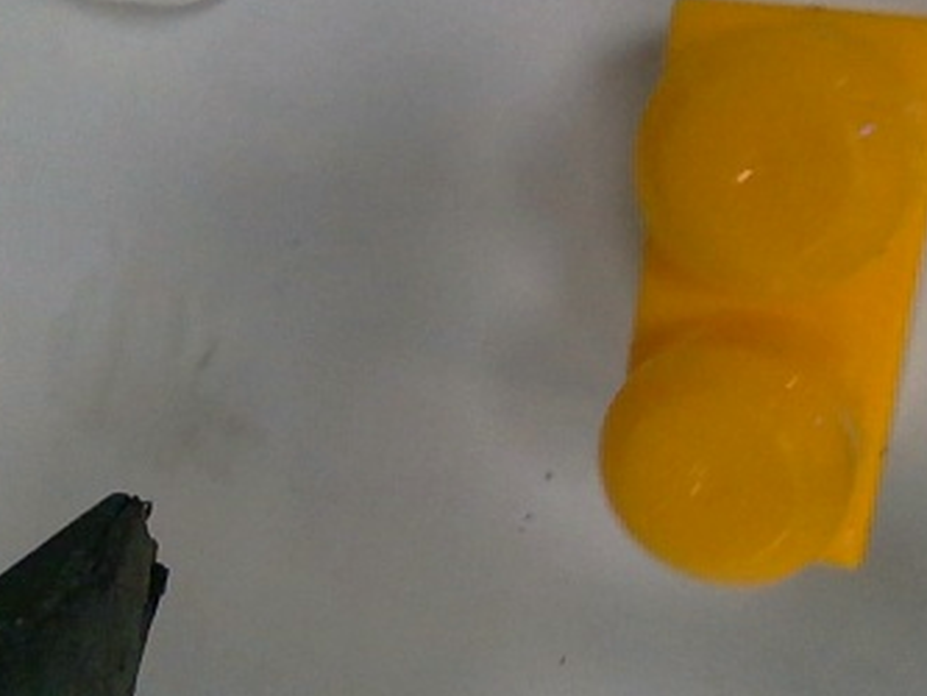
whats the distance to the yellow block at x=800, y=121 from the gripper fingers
47 mm
